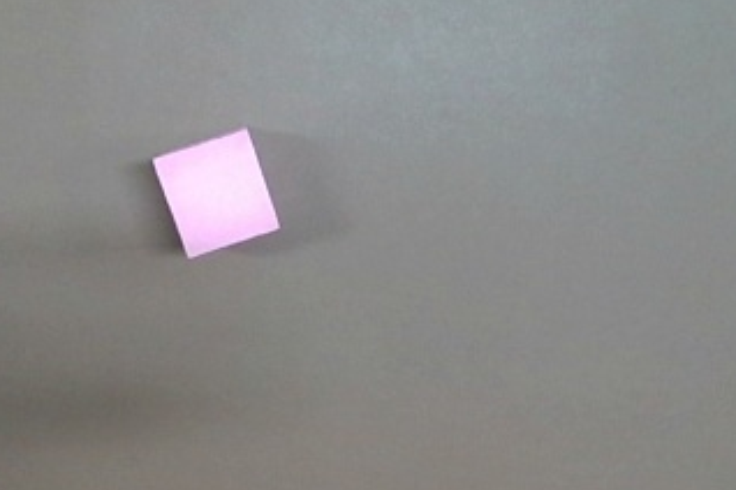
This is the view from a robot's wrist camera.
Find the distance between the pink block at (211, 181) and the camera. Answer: ~53.4cm
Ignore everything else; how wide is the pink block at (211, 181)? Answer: ~5.8cm
